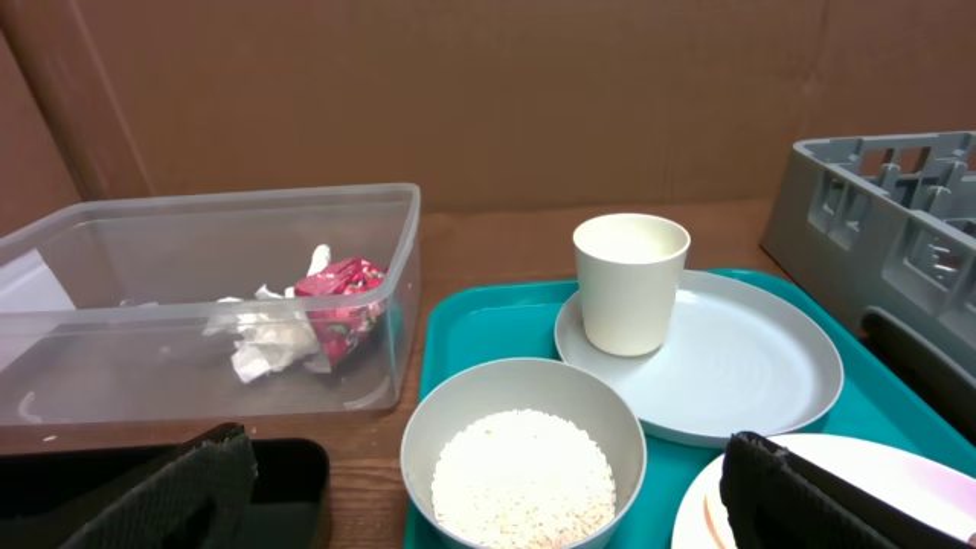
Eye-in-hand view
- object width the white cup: 6.3 cm
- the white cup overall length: 10.1 cm
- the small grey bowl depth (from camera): 30.0 cm
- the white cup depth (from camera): 36.0 cm
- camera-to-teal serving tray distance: 41.0 cm
